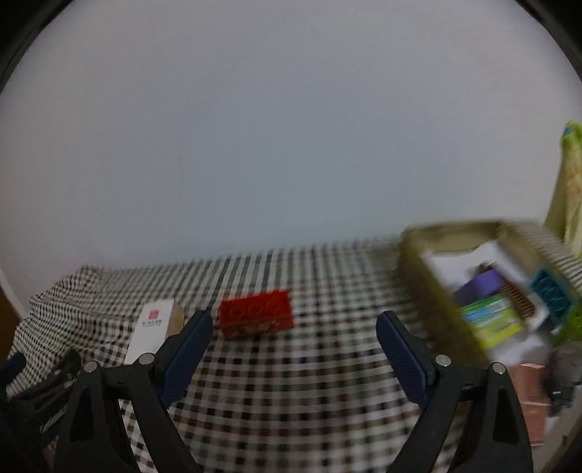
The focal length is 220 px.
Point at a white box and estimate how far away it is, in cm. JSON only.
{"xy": [152, 328], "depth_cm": 15.5}
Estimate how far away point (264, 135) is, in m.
0.211
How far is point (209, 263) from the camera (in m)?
0.272
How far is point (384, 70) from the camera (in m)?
0.168
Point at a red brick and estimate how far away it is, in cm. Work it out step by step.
Position in the image: (256, 314)
Endpoints: (250, 294), (257, 334)
Span in pixels = √((257 − 250)² + (334 − 294)²) = 41 px
True span ≈ 3.3 cm
Distance = focal length × true span ÷ span in pixels = 220 × 3.3 ÷ 41 = 17.7 cm
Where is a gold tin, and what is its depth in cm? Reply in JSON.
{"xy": [427, 287], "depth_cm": 15.6}
